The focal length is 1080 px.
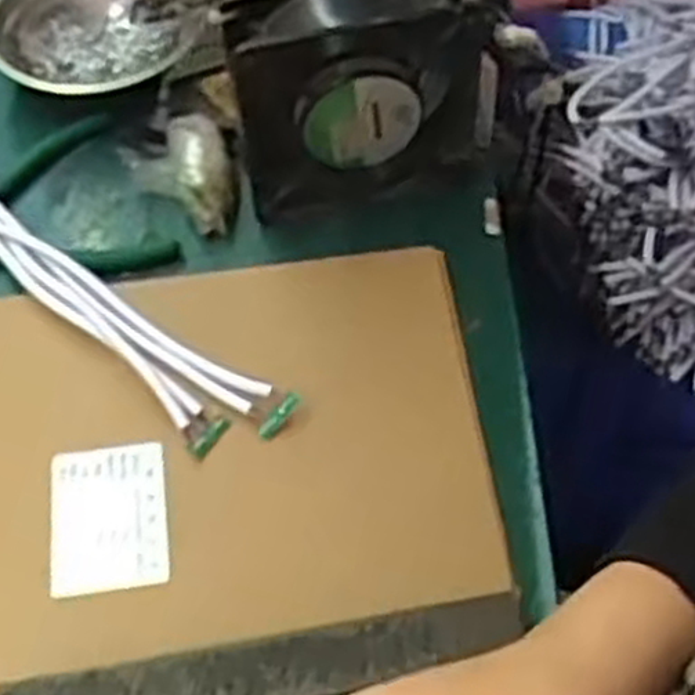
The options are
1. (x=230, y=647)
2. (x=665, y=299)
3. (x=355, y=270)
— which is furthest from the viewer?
(x=665, y=299)

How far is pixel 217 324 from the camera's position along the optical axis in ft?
1.738

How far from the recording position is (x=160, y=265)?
576 mm

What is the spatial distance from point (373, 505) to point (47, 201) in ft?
0.911

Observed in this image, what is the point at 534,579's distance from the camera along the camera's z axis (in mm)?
464

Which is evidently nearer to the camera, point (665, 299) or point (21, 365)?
point (21, 365)

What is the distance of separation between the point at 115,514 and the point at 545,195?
55.5 cm

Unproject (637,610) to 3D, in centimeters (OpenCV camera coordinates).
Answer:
(9.3, 8.5, 34.9)

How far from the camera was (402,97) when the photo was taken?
21.16 inches

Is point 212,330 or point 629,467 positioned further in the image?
point 629,467

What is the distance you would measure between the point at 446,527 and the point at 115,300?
20.0 centimetres

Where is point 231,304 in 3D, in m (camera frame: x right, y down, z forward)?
(-0.058, -0.021, 0.540)

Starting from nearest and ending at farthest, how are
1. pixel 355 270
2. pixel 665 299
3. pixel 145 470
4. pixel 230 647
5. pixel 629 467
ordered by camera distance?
1. pixel 230 647
2. pixel 145 470
3. pixel 355 270
4. pixel 665 299
5. pixel 629 467

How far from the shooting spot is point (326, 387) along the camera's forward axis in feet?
1.664

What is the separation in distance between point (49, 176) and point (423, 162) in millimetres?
217

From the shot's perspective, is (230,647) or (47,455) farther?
(47,455)

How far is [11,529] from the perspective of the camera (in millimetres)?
482

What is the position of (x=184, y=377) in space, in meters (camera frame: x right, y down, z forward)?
(-0.077, 0.014, 0.512)

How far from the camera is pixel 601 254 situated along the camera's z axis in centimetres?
86.2

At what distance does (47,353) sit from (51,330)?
12 mm

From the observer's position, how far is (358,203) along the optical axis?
59.1cm

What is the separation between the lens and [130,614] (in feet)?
1.501

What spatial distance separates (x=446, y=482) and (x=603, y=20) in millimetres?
821
